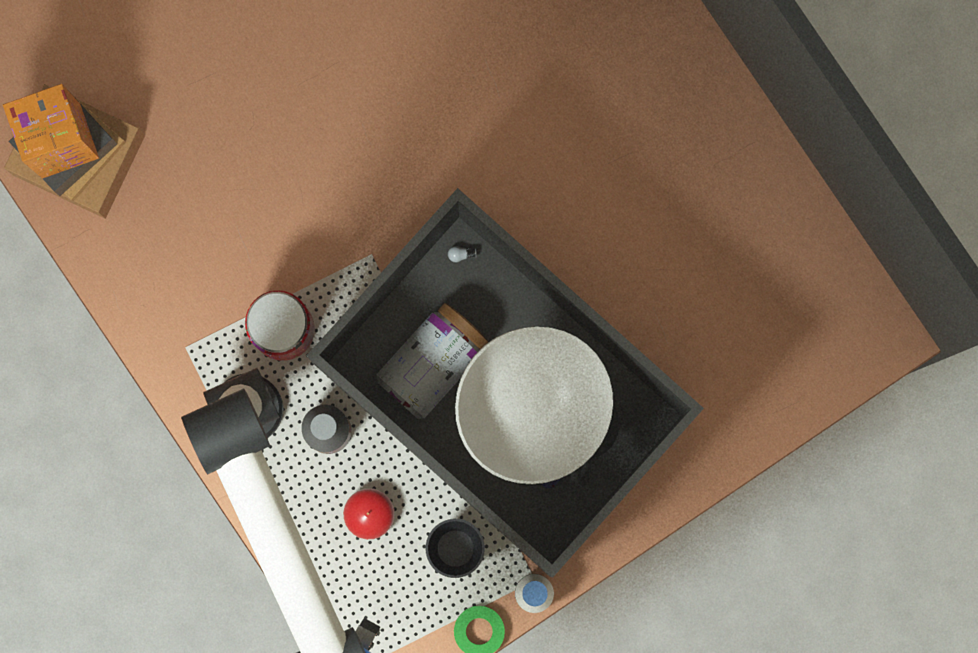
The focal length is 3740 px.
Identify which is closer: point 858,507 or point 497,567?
point 497,567

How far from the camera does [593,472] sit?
450.5 centimetres

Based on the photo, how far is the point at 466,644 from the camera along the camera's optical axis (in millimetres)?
4477

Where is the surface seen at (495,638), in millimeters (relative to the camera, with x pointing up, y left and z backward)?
(-373, -8, -4477)

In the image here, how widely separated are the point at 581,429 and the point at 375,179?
0.428 metres

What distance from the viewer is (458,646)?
4.476 meters

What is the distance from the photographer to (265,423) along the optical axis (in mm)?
4367

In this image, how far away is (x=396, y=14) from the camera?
14.906 ft

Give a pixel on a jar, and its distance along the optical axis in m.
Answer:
(280, 325), 4.371 m

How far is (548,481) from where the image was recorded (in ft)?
14.145

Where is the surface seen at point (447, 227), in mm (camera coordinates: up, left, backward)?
(119, 50, -4485)

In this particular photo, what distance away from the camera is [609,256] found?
4526 millimetres

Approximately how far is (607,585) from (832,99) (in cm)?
131.3

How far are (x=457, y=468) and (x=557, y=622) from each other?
2.578ft

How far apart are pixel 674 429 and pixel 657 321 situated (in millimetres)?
261

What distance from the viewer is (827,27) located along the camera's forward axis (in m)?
5.292

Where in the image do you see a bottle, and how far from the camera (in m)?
[534,593], 4.405 m

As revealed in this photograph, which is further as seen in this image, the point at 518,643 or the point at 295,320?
the point at 518,643
